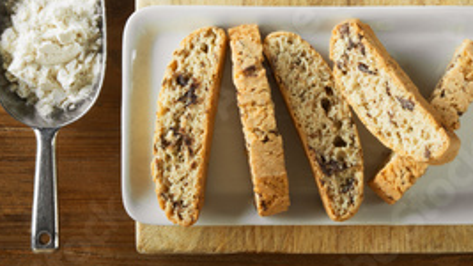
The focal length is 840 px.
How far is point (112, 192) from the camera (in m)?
0.449
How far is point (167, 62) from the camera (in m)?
0.425
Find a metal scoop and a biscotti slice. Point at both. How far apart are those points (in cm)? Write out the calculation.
Metal scoop: pixel (16, 103), depth ≈ 43.4 cm
Biscotti slice: pixel (186, 123), depth ≈ 41.0 cm
Difference in the image plane ≈ 9.2 cm
Depth difference = 43.4 - 41.0 = 2.4 cm
Straight-line distance = √(difference in the image plane² + depth difference²) = √(9.2² + 2.4²) = 9.5 cm
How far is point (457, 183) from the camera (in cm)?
42.3
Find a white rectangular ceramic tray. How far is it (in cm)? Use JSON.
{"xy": [406, 45], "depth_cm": 42.7}
